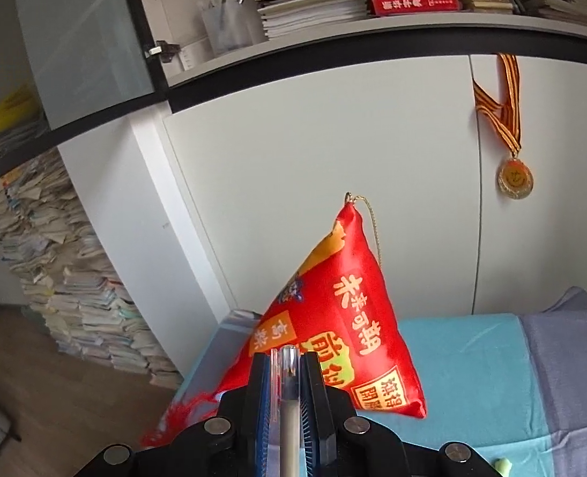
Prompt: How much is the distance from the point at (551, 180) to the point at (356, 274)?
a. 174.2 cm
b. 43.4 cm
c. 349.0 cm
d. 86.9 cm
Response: b.

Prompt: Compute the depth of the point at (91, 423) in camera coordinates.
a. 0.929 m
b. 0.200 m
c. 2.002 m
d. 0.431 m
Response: a.

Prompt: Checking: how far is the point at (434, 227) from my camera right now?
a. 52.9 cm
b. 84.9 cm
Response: a.

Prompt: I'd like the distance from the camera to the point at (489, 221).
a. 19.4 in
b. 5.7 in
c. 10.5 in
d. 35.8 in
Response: a.

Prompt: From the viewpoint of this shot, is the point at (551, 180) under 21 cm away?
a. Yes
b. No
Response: b.

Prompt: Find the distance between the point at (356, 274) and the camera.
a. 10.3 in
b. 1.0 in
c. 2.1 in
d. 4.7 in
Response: a.

